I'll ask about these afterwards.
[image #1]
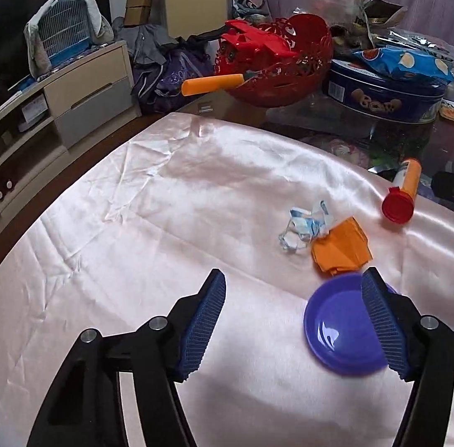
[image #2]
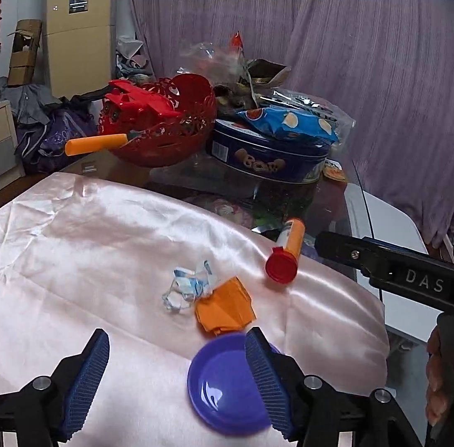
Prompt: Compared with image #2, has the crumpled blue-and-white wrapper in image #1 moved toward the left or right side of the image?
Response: right

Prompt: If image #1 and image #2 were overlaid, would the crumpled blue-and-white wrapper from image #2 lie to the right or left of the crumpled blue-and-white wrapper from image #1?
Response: left

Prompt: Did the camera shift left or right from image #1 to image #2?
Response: right

